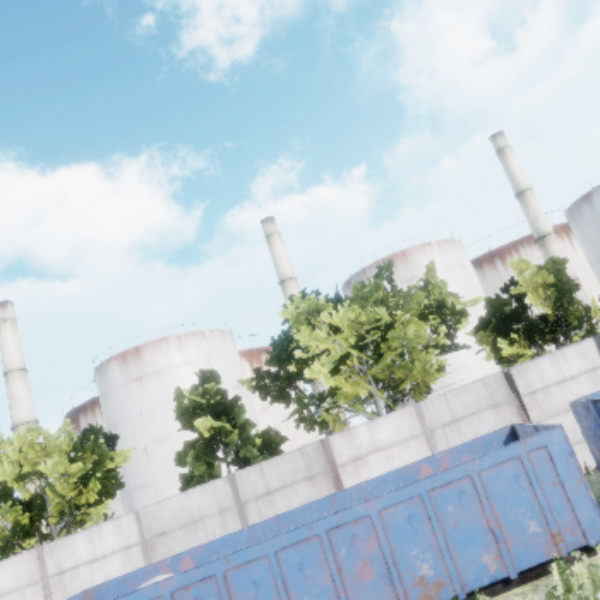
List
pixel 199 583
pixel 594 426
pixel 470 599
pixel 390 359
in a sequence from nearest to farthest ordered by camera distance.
pixel 470 599 < pixel 199 583 < pixel 594 426 < pixel 390 359

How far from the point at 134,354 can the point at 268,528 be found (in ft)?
127

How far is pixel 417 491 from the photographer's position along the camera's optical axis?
401 inches

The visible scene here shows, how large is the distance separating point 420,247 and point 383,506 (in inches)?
1596

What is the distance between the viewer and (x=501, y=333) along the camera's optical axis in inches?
707

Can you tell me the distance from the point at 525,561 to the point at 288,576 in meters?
4.26

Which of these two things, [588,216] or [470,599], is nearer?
[470,599]

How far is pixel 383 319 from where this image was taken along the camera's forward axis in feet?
66.2

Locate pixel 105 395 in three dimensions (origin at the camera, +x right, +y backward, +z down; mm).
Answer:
(-16742, -52311, 8264)

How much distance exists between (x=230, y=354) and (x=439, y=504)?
45.4 metres

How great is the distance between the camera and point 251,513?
57.1 ft

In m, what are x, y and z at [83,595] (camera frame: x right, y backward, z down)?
(-5.21, -15.01, 7.29)

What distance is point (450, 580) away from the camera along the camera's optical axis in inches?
387

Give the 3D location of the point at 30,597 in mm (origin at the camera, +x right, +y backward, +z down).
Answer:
(-7777, -18145, 8741)

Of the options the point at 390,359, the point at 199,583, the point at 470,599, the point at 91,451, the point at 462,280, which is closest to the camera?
the point at 470,599

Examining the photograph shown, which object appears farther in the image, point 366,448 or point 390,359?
point 390,359

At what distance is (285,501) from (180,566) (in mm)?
3575

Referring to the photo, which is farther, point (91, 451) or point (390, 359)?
point (91, 451)

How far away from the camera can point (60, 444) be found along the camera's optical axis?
870 inches

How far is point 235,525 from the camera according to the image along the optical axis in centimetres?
1742

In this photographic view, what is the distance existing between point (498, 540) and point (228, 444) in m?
14.2

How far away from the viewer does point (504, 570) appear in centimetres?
968

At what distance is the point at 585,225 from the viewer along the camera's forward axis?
51.2m
